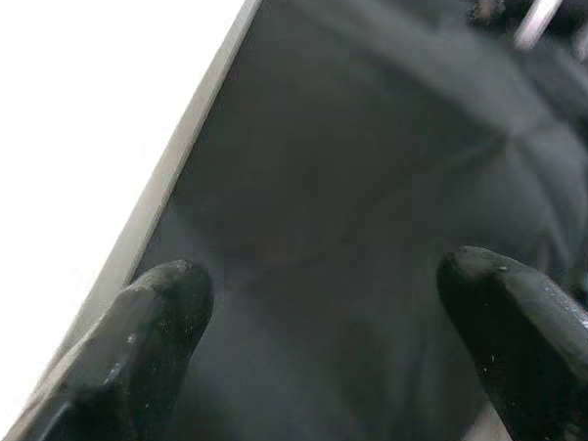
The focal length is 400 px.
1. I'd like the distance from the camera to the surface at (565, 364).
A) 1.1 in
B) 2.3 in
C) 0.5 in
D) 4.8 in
B)
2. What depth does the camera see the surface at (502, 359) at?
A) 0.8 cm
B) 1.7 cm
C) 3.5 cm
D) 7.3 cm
D)
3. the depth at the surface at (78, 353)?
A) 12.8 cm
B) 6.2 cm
B)
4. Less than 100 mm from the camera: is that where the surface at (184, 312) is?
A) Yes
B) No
A)
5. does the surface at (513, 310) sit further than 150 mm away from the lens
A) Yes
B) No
B)
